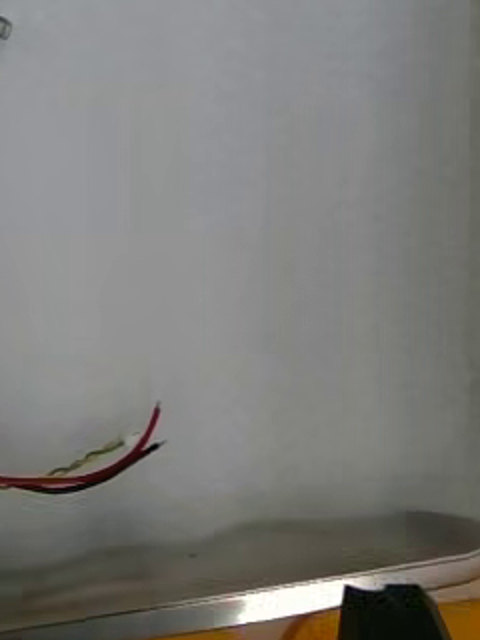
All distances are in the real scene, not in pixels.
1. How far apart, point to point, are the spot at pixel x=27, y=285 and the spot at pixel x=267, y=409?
Approximately 8.2 cm
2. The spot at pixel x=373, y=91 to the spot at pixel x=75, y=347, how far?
Approximately 11.1 cm
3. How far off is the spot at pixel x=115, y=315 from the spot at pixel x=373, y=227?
Approximately 7.9 cm
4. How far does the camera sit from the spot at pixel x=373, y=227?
Approximately 23.2 cm
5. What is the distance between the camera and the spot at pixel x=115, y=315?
Approximately 22.6 cm
